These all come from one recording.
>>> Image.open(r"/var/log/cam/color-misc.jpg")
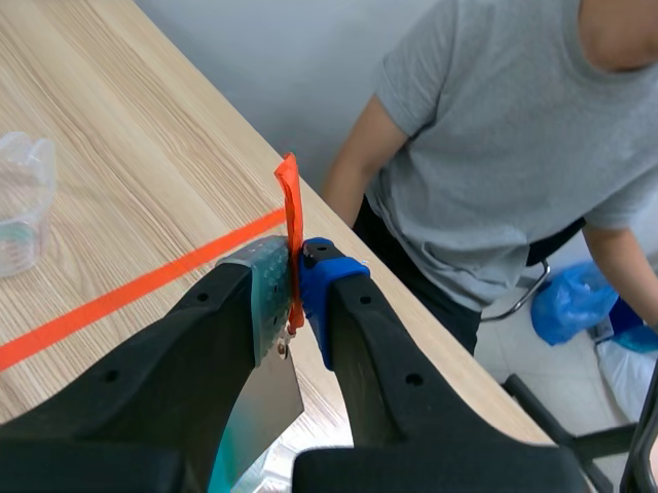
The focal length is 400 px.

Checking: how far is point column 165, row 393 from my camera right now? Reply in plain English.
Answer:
It's 69 mm away.
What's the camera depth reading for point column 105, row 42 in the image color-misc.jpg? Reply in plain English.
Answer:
About 584 mm.
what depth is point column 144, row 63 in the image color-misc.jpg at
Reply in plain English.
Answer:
Approximately 593 mm.
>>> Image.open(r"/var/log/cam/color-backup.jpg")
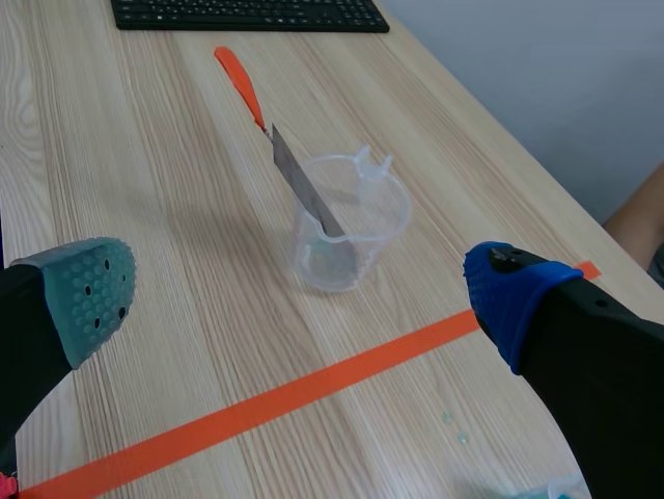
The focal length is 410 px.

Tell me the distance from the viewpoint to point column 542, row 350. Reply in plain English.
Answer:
Roughly 86 mm.
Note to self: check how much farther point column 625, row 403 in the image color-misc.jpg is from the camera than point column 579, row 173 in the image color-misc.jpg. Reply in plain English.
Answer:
Just about 1022 mm.
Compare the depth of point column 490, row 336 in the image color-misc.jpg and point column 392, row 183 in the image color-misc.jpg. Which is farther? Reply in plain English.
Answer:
Point column 490, row 336 in the image color-misc.jpg sits farther back.
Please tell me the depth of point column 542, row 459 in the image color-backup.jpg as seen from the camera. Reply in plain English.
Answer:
Roughly 307 mm from the viewpoint.
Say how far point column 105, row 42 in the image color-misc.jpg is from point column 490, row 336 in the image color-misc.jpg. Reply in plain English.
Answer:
Somewhere around 1555 mm.
